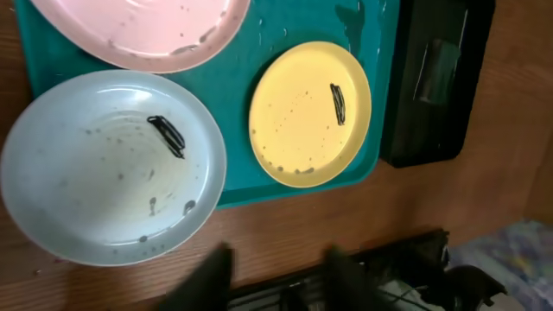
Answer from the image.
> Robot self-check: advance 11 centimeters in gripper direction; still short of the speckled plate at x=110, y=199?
Yep.
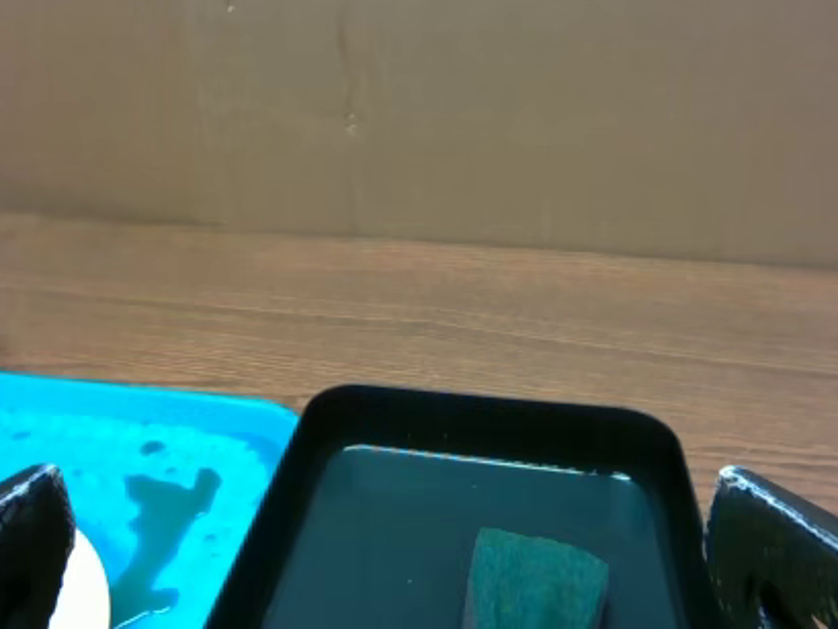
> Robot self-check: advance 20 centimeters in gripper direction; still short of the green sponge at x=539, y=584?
Nope.
